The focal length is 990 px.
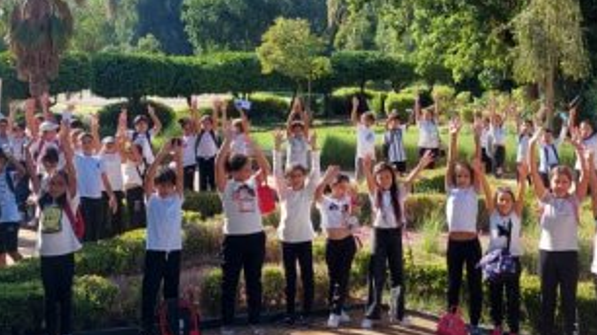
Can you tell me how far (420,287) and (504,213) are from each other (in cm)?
183

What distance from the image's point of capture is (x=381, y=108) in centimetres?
4312

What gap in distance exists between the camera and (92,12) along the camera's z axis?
56.1m

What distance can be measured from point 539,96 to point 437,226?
14874 mm

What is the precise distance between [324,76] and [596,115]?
20150 millimetres

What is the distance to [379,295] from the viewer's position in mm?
9614

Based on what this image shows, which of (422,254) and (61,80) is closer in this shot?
(422,254)

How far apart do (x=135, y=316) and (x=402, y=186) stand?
110 inches

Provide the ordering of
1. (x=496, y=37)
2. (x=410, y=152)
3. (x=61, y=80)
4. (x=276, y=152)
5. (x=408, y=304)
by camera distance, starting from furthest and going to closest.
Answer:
(x=61, y=80)
(x=496, y=37)
(x=410, y=152)
(x=276, y=152)
(x=408, y=304)

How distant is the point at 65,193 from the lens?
852 cm

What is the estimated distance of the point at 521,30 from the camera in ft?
79.5

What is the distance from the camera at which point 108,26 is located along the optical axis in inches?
2847

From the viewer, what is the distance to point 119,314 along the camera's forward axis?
9547 mm

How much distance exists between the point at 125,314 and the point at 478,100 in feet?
84.4

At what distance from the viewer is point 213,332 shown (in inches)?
374

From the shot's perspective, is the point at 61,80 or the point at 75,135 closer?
the point at 75,135

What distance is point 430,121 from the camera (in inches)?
679

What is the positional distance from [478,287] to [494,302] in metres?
0.25

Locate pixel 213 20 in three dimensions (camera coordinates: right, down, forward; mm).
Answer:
(-4730, -8284, 55667)

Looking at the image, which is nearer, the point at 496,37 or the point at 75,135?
the point at 75,135

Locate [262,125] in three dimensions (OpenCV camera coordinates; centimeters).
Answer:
(-143, -172, 4027)

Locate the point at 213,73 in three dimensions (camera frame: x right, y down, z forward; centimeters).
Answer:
(-351, -397, 4159)

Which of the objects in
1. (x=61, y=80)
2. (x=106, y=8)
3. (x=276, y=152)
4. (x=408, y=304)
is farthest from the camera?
(x=106, y=8)
